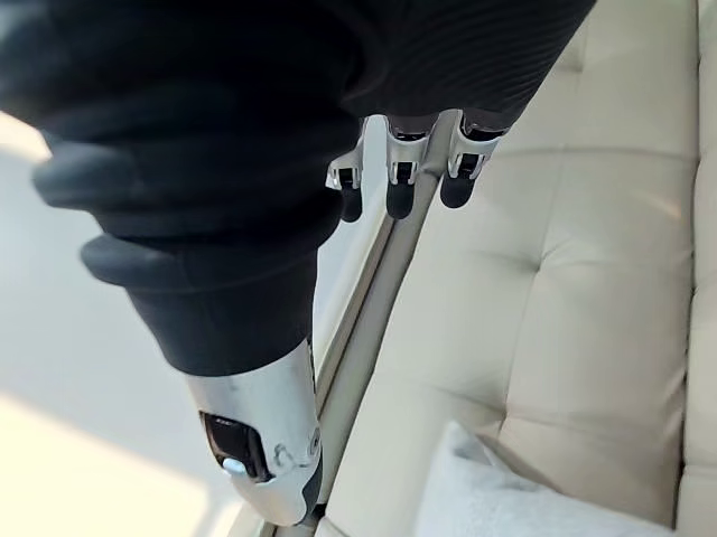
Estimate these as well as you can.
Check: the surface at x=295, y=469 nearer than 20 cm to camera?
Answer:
yes
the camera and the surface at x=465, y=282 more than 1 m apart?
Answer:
no
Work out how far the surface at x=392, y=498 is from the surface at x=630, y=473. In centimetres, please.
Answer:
About 26.1 cm apart.
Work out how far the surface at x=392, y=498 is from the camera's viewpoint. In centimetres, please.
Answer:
Somewhere near 42.6 cm.
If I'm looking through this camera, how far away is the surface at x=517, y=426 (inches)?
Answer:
The depth is 16.1 in.
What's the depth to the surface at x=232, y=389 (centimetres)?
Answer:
7.2 cm.
